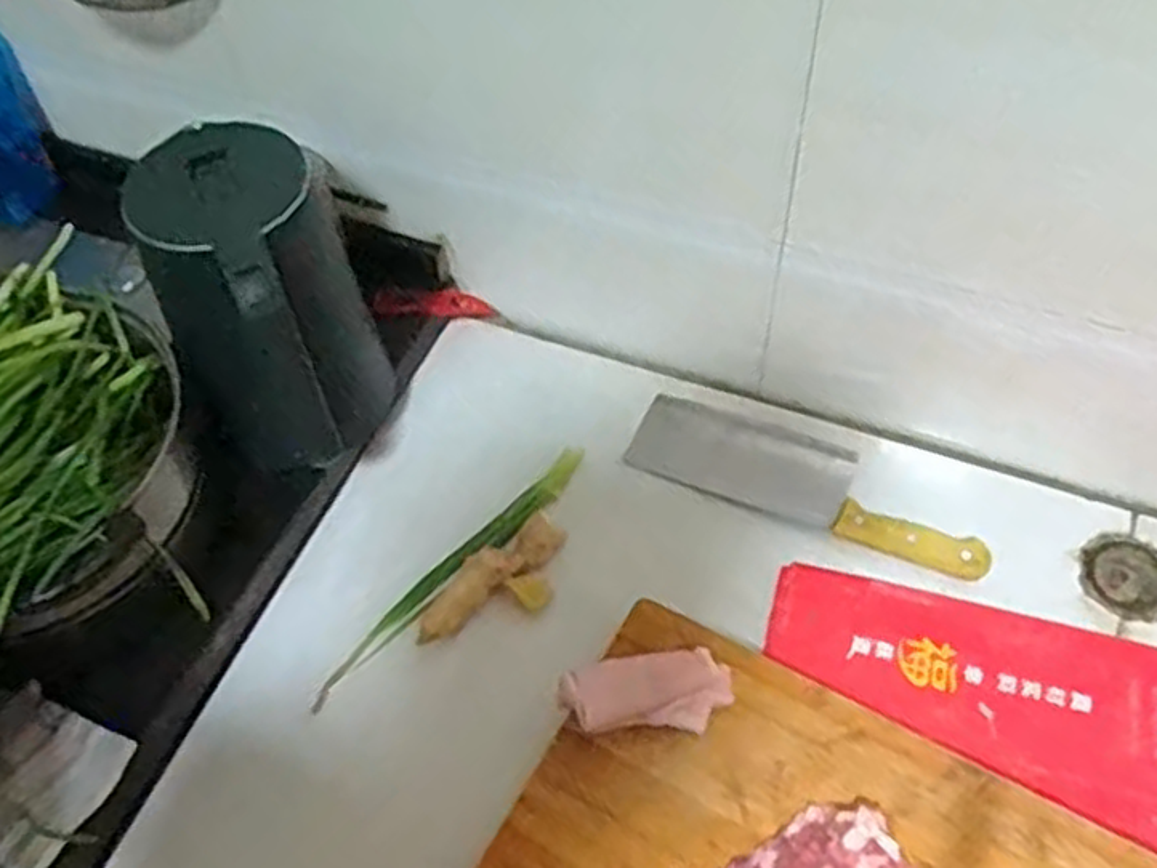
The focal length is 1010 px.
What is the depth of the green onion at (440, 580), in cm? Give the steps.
Edges: (318, 691), (582, 455)
Real size ≈ 27.1 cm
Apparent size = √((582 - 318)² + (691 - 455)²) = 354 px
Distance from the camera = focal length · real size / apparent size = 1010 · 27.1 / 354 = 77.3 cm
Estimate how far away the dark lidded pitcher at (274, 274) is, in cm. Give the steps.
Edges: (188, 127), (328, 464)
Real size ≈ 25.5 cm
Apparent size = √((328 - 188)² + (464 - 127)²) = 365 px
Distance from the camera = focal length · real size / apparent size = 1010 · 25.5 / 365 = 70.6 cm
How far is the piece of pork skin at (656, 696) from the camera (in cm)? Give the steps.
Edges: (559, 704), (731, 687)
Real size ≈ 11.6 cm
Apparent size = √((731 - 559)² + (704 - 687)²) = 173 px
Distance from the camera = focal length · real size / apparent size = 1010 · 11.6 / 173 = 67.7 cm
